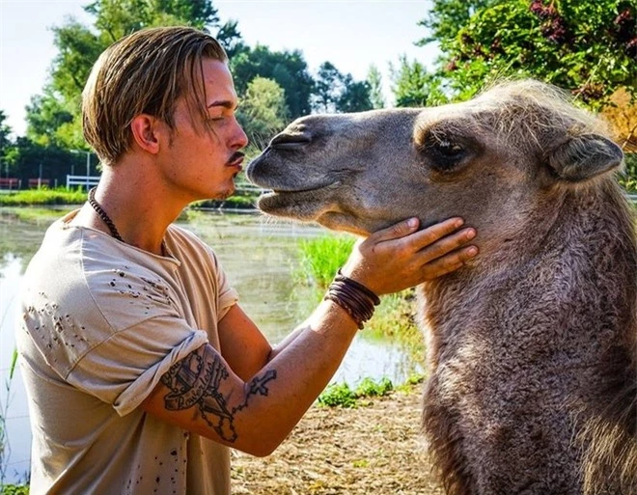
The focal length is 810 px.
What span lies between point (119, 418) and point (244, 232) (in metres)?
24.7

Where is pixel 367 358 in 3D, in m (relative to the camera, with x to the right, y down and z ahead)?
(0.60, 1.38, 10.03)

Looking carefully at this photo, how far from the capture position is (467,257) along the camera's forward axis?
2.88 meters

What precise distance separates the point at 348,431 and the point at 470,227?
371cm

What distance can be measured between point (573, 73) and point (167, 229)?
429 cm

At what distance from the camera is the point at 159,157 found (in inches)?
110

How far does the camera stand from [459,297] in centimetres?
295

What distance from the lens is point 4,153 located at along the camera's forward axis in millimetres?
27141

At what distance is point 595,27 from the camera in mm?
6262

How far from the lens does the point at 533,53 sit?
6637 millimetres

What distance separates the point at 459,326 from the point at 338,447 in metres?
3.26

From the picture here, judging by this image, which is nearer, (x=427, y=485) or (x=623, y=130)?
(x=427, y=485)

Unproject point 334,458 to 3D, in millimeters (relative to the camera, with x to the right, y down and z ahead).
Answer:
(112, 1488, 5688)

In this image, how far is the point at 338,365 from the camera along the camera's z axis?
261 centimetres

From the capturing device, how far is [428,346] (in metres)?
3.09

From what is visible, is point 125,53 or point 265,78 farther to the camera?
point 265,78

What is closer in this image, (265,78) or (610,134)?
(610,134)

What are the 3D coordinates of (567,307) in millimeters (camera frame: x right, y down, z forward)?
(843, 203, 2740)

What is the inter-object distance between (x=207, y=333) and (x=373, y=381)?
539 centimetres

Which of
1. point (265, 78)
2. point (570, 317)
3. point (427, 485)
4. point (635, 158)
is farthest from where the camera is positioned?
point (265, 78)

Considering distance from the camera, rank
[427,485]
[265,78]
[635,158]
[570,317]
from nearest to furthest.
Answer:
[570,317] → [427,485] → [635,158] → [265,78]

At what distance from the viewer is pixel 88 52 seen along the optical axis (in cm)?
3725

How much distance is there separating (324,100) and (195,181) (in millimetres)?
50215
